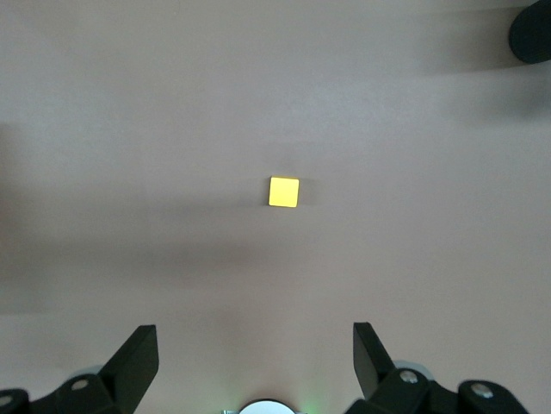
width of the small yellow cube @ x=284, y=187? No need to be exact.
5 cm
